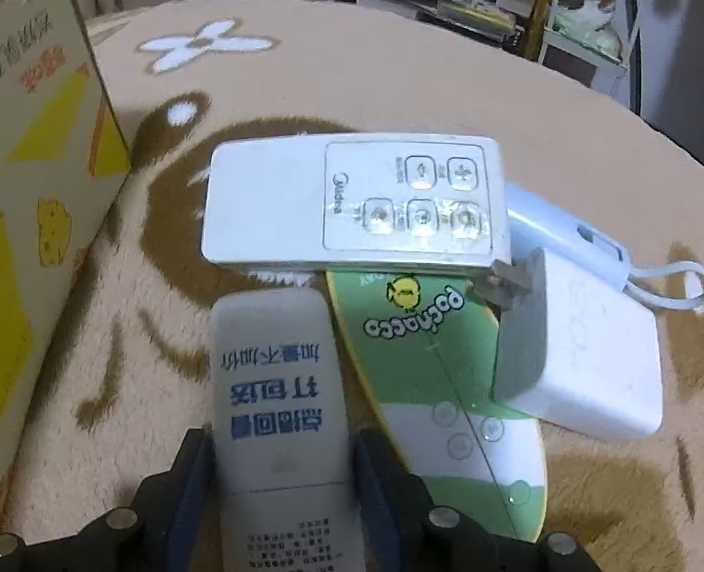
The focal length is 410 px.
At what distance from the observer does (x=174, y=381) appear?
127 millimetres

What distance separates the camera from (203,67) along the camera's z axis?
0.745 feet

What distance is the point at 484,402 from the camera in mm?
130

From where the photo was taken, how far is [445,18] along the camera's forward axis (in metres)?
0.798

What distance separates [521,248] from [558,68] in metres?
1.027

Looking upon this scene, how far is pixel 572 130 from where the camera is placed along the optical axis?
0.228 meters

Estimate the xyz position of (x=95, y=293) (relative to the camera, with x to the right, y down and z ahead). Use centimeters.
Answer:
(-10.2, 0.1, 14.2)

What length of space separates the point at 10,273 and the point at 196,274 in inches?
2.78

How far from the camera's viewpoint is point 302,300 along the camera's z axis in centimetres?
12.8

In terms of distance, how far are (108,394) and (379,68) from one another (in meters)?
0.235

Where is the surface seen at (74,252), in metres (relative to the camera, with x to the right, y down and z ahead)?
(-0.111, -0.017, 0.139)

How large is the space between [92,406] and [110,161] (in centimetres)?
10.9

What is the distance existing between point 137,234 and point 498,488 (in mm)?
171

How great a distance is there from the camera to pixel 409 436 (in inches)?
4.83

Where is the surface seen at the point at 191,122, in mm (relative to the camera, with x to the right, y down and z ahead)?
(-80, -89, 193)

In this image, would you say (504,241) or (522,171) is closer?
(504,241)

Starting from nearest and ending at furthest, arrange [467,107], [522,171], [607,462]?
[607,462], [522,171], [467,107]

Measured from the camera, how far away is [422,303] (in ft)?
0.480

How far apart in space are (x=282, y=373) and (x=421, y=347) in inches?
1.96

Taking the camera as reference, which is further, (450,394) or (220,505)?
(450,394)

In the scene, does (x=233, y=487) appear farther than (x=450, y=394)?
No

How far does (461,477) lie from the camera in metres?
0.117

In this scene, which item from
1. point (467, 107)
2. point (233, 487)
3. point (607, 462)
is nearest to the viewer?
point (233, 487)
